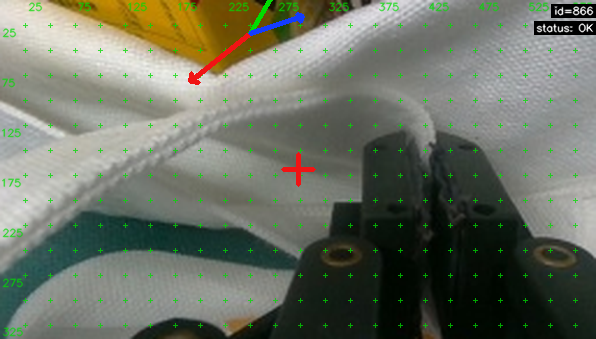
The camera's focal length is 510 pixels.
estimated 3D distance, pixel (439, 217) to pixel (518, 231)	0.013 m.
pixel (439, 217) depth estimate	0.077 m.
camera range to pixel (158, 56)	0.091 m.
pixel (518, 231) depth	0.069 m.
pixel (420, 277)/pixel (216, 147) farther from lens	Pixel (216, 147).
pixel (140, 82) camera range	0.092 m.
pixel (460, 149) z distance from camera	0.088 m.
